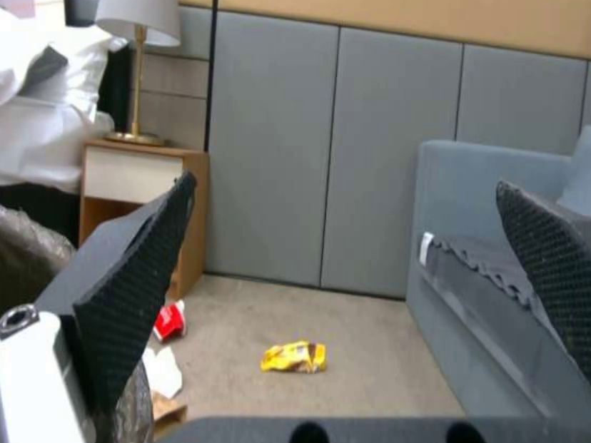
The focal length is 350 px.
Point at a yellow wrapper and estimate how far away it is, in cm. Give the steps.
Pixel: (295, 357)
Edge pixels: (264, 354), (326, 357)
Size in the image = √((326 - 264)² + (357 - 354)²) = 62 px
Physical size ≈ 17.8 cm
Depth = focal length × physical size / size in the image = 350 × 17.8 / 62 = 100.5 cm
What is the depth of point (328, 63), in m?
1.54
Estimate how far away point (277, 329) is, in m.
1.21
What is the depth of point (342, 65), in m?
1.54
